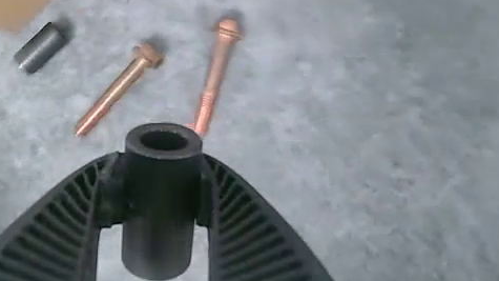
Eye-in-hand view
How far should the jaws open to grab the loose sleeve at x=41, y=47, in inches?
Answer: It measures about 0.7 in.
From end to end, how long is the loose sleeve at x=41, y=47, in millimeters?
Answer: 39 mm or so.
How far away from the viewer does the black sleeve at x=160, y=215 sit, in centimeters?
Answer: I'd estimate 11.9 cm.
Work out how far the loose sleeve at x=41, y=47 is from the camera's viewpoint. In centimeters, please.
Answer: Estimated at 31.1 cm.
